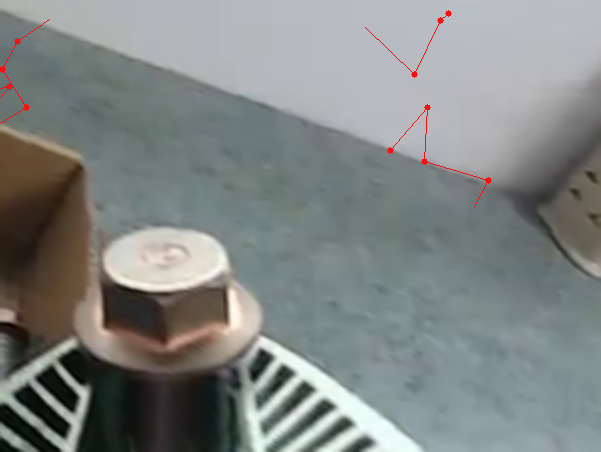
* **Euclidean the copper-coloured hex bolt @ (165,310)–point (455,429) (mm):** 360
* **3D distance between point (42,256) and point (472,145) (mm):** 393
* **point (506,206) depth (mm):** 686
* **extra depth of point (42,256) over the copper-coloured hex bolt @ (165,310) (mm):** 227
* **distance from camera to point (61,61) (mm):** 478
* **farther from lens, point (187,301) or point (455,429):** point (455,429)
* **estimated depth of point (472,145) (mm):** 663
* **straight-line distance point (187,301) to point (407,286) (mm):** 415
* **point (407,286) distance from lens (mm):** 517
